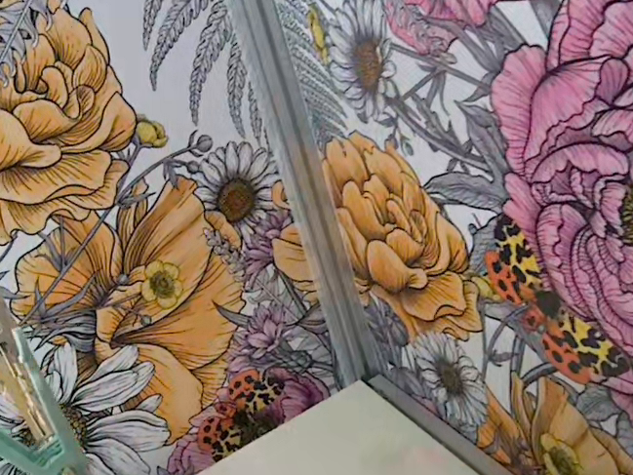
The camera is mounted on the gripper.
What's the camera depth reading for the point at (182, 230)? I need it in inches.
33.2

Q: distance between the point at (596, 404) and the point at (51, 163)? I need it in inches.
23.8

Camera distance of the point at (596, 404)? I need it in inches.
25.0

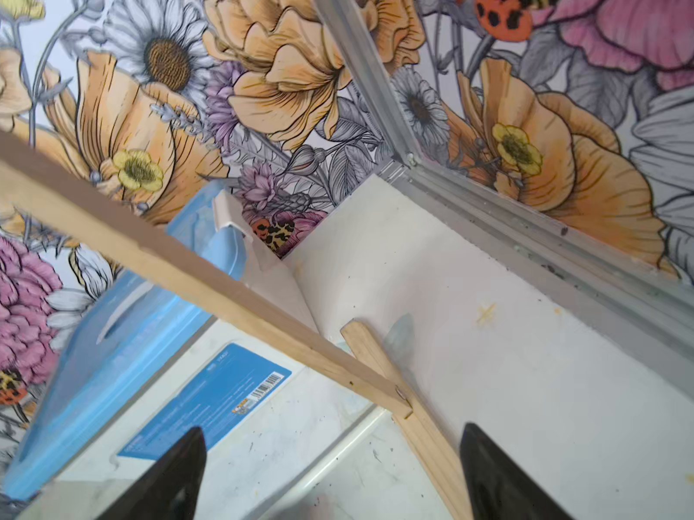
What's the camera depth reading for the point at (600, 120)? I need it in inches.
9.1

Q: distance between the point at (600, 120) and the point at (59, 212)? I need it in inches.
13.1

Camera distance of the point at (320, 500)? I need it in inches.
10.7

